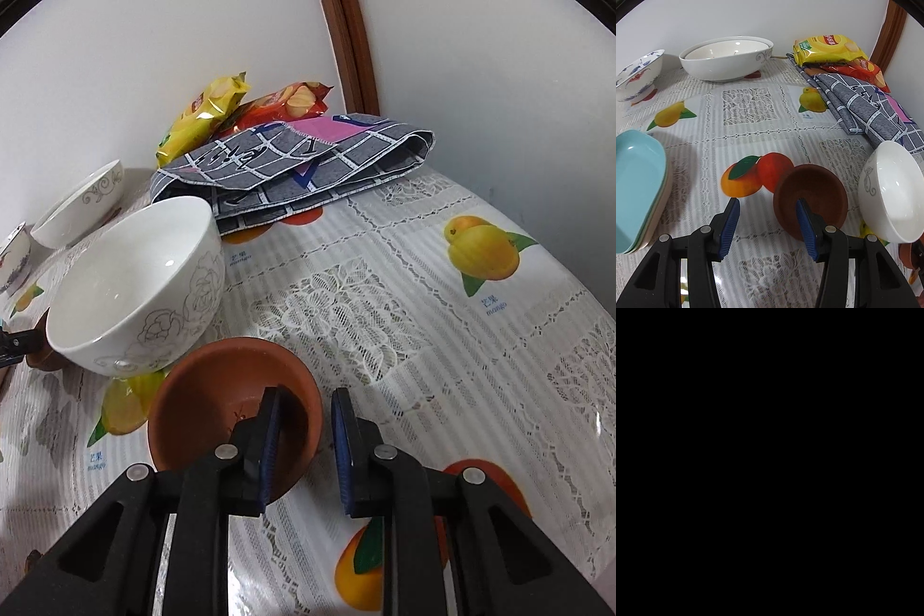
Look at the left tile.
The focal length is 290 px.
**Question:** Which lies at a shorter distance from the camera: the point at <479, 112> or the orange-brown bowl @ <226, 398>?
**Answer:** orange-brown bowl @ <226, 398>

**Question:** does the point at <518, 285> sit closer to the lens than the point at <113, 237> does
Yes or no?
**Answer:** Yes.

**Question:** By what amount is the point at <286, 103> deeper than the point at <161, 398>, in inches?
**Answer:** 8.5

